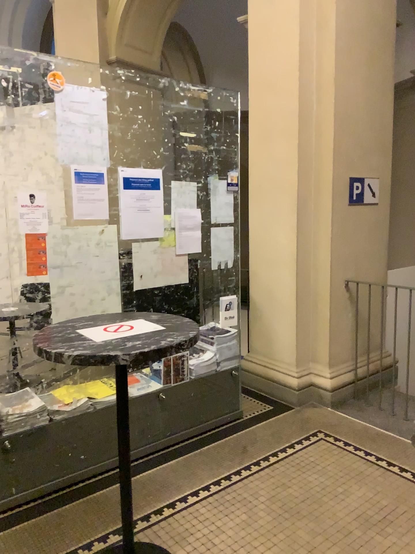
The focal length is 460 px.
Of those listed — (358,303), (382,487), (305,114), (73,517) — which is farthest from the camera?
(358,303)

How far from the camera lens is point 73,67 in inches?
97.8

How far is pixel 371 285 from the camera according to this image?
3936 mm

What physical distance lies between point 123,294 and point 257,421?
4.77 ft

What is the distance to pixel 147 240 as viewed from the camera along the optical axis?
2.87 metres

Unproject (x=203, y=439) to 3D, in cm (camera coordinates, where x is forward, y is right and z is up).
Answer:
(318, -2, -117)

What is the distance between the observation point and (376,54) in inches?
148

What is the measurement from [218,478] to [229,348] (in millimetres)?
984

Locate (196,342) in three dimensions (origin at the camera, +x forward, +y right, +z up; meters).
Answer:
(3.30, -0.07, -0.51)

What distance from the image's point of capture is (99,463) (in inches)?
111

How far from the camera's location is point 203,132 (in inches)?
120

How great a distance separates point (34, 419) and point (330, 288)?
239cm

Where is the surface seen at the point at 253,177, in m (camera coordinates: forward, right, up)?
(3.91, 0.40, 0.80)

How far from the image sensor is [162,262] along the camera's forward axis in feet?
9.69

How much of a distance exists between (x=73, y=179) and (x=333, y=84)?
218 centimetres

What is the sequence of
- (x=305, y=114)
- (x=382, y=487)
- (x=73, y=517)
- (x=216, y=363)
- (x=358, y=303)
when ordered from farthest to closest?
(x=358, y=303)
(x=305, y=114)
(x=216, y=363)
(x=382, y=487)
(x=73, y=517)

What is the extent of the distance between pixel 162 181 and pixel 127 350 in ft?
4.87

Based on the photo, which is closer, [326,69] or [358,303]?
[326,69]

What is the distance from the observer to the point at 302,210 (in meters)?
3.72

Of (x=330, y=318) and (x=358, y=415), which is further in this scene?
(x=330, y=318)

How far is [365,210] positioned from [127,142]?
2164 mm

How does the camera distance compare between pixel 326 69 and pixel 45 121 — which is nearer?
pixel 45 121

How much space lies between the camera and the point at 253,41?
3668mm
